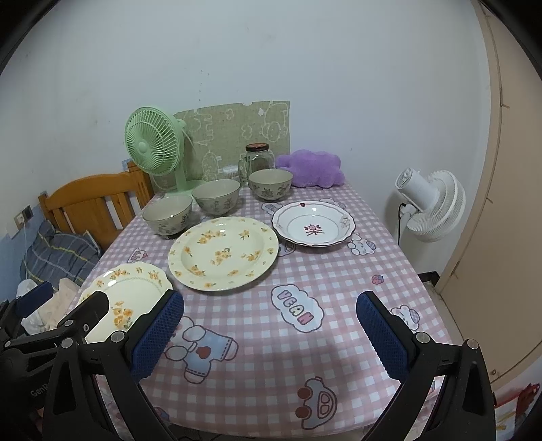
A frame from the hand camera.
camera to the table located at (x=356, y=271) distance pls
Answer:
35.0 cm
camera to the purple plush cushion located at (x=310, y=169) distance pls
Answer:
63.1 cm
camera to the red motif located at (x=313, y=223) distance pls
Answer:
47.6 cm
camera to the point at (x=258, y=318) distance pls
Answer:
28.7 cm
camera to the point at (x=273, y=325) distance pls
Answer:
27.7 cm
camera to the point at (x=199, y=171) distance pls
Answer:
73.4 cm
